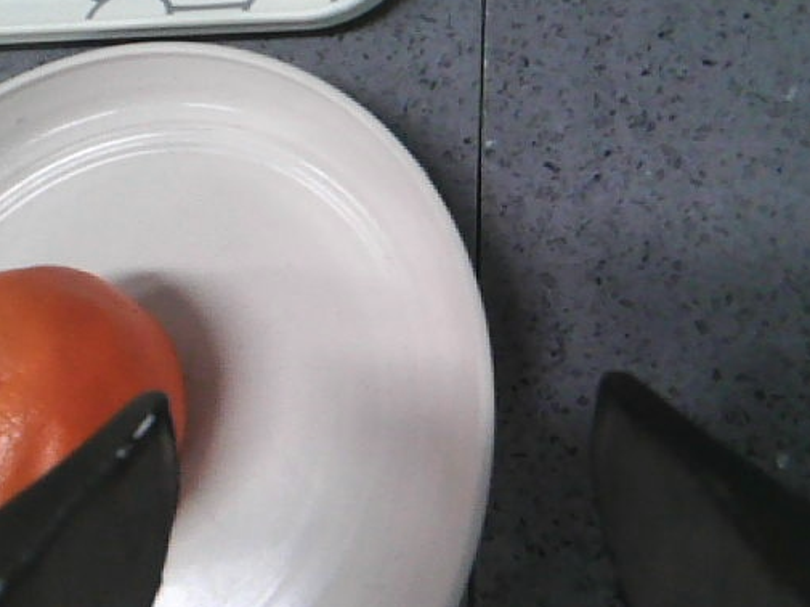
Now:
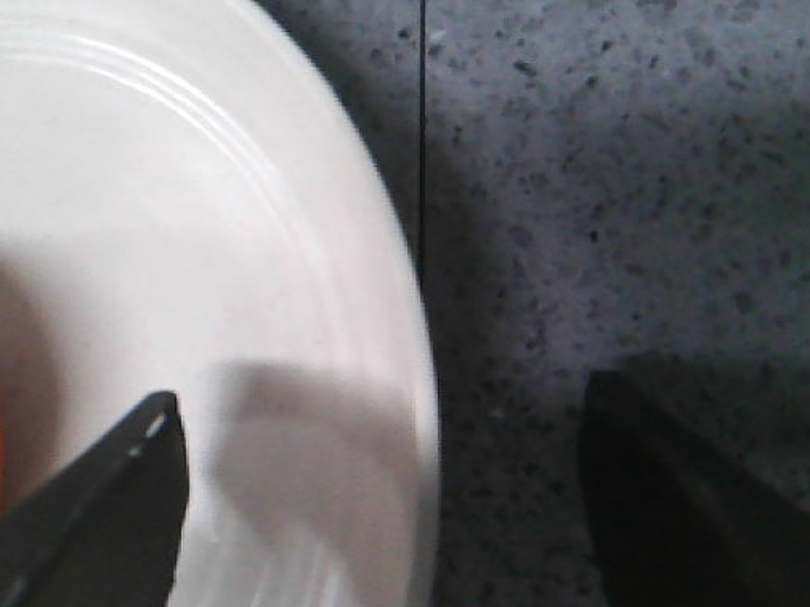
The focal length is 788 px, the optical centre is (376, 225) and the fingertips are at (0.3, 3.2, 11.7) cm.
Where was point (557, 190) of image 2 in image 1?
[573, 249]
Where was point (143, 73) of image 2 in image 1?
[286, 162]
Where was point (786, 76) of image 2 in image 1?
[730, 178]
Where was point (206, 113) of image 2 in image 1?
[330, 190]
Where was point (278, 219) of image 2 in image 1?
[380, 263]
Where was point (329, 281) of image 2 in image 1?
[416, 305]
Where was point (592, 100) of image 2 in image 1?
[597, 189]
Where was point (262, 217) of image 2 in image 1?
[368, 262]
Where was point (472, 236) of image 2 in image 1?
[513, 278]
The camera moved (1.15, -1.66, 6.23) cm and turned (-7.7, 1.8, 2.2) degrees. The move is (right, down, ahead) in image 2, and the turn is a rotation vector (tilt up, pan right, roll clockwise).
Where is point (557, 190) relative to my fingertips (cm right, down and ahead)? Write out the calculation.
Match in image 1: (573, 249)
Lens distortion: small
With the camera's turn undone = (573, 249) rotated by (7.7, -1.8, -2.2) degrees = (547, 136)
Shift in y = 136 - 190 = -54 px
Pixels from centre = 136 - 225 = -89 px
Depth = (focal length * move down - pixels from centre * move ahead) / shift = (788 * (-1.66) - (-89) * 6.23) / (-54) = (-1308.08 - (-554.47)) / (-54) = -753.61 / (-54) = 14.0 cm
Right of the camera = (x - centre x) * depth / focal length = (557 - 376) * 14.0 / 788 = 3.2 cm
Down from the camera = (y - centre y) * depth / focal length = (190 - 225) * 14.0 / 788 = -0.6 cm
Offset = (right, down, depth) - fingertips = (3.2, -0.6, 14.0) - (0.3, 3.2, 11.7) = (2.9, -3.8, 2.3) cm
Between the fingers? no
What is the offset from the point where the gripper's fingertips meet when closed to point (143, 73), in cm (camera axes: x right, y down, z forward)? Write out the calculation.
Match in image 1: (286, 162)
Lens distortion: small
With the camera's turn undone = (286, 162) rotated by (7.7, -1.8, -2.2) degrees = (254, 57)
Shift in x = 254 - 143 = 111 px
Pixels from centre = 254 - 376 = -122 px
Depth = (focal length * move right - pixels from centre * move ahead) / shift = (788 * 1.15 - (-122) * 6.23) / 111 = (906.2 - (-760.06)) / 111 = 1666.26 / 111 = 15.0 cm
Right of the camera = (x - centre x) * depth / focal length = (143 - 376) * 15.0 / 788 = -4.4 cm
Down from the camera = (y - centre y) * depth / focal length = (73 - 225) * 15.0 / 788 = -2.9 cm
Offset = (right, down, depth) - fingertips = (-4.4, -2.9, 15.0) - (0.3, 3.2, 11.7) = (-4.7, -6.1, 3.3) cm
Between the fingers? no
